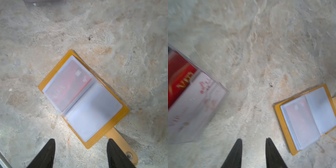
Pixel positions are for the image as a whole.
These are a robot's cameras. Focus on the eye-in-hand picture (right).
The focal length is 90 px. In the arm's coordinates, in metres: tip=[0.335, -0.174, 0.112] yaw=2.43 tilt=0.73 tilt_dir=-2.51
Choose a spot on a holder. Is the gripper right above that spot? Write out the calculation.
Holder: pixel (283, 126)
Spot straight below the gripper: (242, 128)
Offset right in the picture ≈ 0.090 m
Offset up in the picture ≈ 0.001 m
Picture right, in the arm's axes = (cos(yaw), sin(yaw)) = (cos(2.43), sin(2.43)) = (-0.757, 0.653)
Picture up, in the arm's axes = (-sin(yaw), cos(yaw)) = (-0.653, -0.757)
Move = offset right * picture right + offset up * picture up = 0.090 * (-0.757, 0.653) + 0.001 * (-0.653, -0.757) = (-0.069, 0.058) m
New position = tip + move = (0.335, -0.174) + (-0.069, 0.058) = (0.266, -0.116) m
Length of the move = sqrt((-0.069)^2 + 0.058^2) = 0.090 m
Lined up (within 0.02 m)? 0.090 >= 0.02, so no
